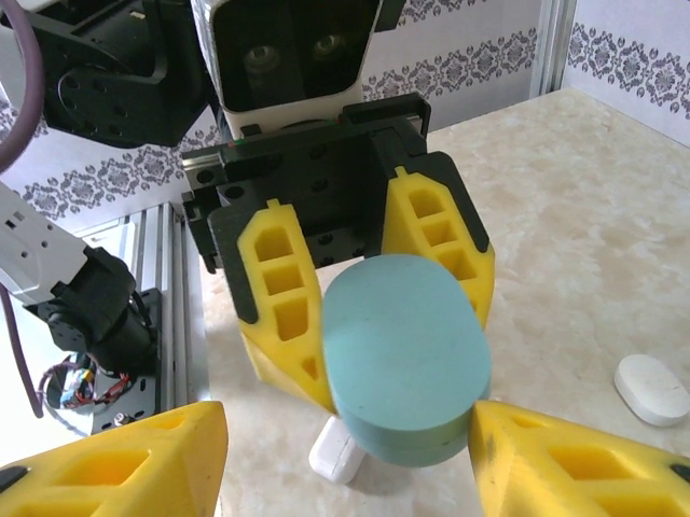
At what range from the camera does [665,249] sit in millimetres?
477

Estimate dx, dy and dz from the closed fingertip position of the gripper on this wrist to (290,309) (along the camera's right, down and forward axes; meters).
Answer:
(-0.016, -0.022, 0.030)

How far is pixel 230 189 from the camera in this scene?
0.450ft

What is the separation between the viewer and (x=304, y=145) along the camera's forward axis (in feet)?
0.474

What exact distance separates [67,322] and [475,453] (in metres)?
0.418

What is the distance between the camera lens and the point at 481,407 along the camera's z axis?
88 mm

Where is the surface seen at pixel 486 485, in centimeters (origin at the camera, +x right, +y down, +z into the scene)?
(2.9, 4.5, 8.5)

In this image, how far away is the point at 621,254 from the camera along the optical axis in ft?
1.583

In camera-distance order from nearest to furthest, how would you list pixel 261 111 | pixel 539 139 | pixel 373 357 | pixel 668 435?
pixel 373 357 → pixel 261 111 → pixel 668 435 → pixel 539 139

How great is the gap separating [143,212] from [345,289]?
0.710 metres

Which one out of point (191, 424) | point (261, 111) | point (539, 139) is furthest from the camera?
point (539, 139)

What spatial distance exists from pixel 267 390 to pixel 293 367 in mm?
350

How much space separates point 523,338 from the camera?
432 millimetres

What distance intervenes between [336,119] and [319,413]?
1.063ft

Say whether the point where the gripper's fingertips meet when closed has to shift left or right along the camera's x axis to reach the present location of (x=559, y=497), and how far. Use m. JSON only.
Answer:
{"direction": "right", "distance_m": 0.029}

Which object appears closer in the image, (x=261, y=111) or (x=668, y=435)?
(x=261, y=111)

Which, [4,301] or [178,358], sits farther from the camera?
[178,358]

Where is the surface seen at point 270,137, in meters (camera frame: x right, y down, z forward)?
(-0.026, -0.043, 0.146)

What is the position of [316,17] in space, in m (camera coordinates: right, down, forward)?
(-0.007, -0.058, 0.099)

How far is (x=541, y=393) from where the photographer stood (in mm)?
390

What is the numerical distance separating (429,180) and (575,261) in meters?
0.422

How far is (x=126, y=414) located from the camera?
0.439 meters

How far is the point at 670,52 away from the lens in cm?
57.5

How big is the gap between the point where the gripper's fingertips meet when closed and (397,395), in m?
0.013

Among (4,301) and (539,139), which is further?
(539,139)

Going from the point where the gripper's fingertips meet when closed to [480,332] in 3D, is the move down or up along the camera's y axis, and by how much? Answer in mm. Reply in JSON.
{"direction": "up", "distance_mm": 18}

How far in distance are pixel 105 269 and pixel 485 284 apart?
1.325 feet
